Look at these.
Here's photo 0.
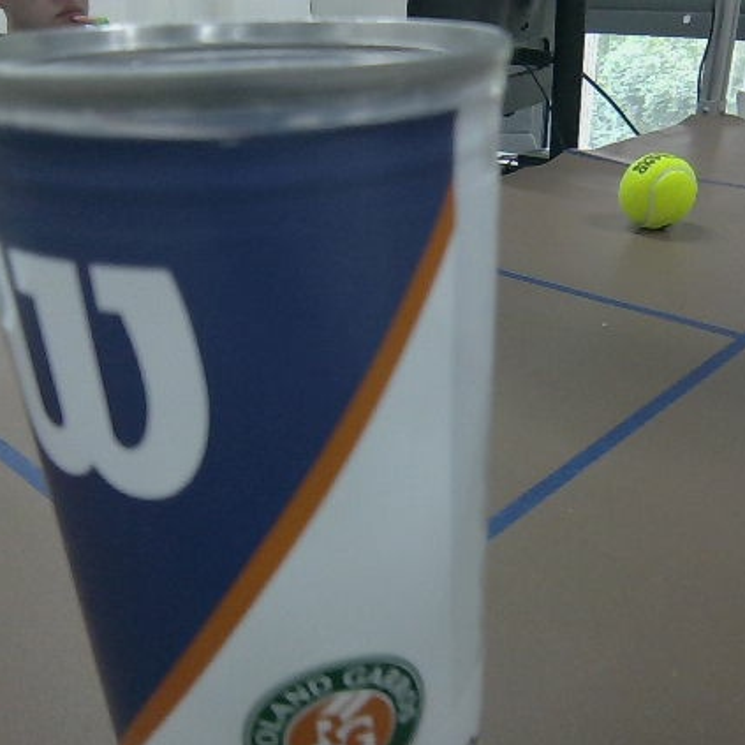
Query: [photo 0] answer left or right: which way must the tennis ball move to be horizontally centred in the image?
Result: Left.
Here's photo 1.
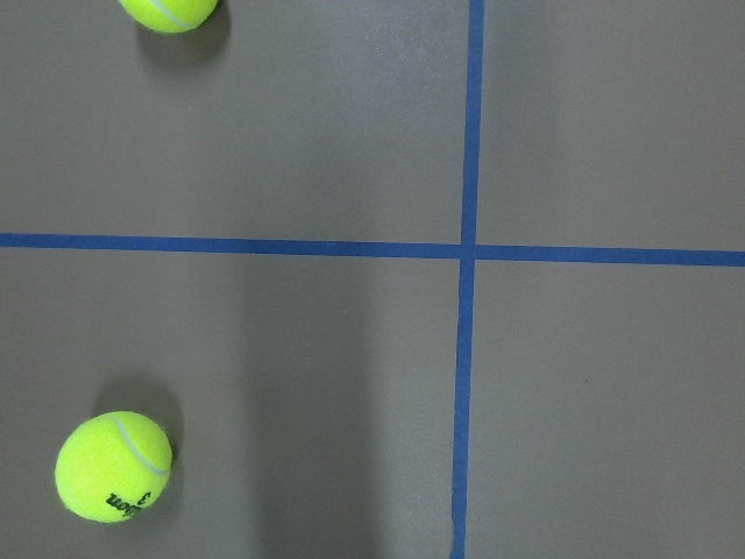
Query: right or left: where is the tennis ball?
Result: Left.
